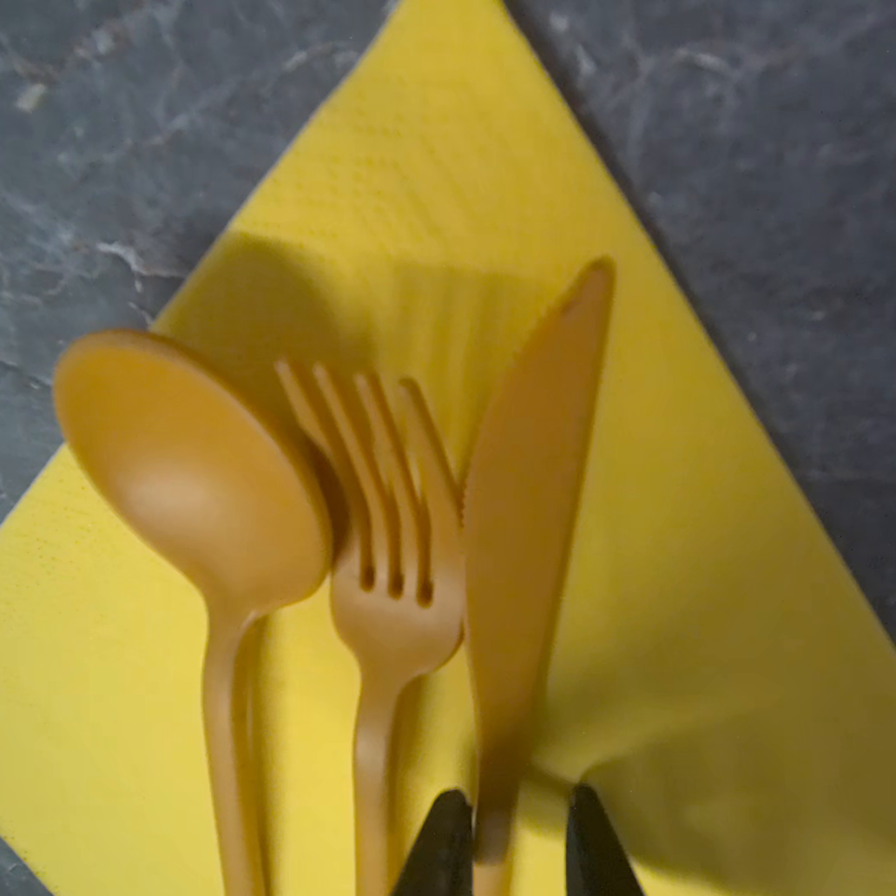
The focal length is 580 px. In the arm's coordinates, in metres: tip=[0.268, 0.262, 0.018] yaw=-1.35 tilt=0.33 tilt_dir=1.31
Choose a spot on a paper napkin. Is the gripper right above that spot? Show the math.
Paper napkin: pixel (739, 721)
Going straight down, the gripper lands at: (515, 822)
Error right in the picture ≈ 0.032 m
Error up in the picture ≈ 0.024 m
Picture right, in the arm's axes = (cos(yaw), sin(yaw)) = (cos(-1.35), sin(-1.35)) = (0.219, -0.976)
Picture up, in the arm's axes = (-sin(yaw), cos(yaw)) = (0.976, 0.219)
Move = error right · picture right + error up · picture up = 0.032 · (0.219, -0.976) + 0.024 · (0.976, 0.219) = (0.030, -0.026) m
New position = tip + move = (0.268, 0.262) + (0.030, -0.026) = (0.298, 0.236) m
Distance to move = √(0.030² + (-0.026)²) = 0.040 m
Lined up (within 0.02 m)? 0.040 ≥ 0.02, so no
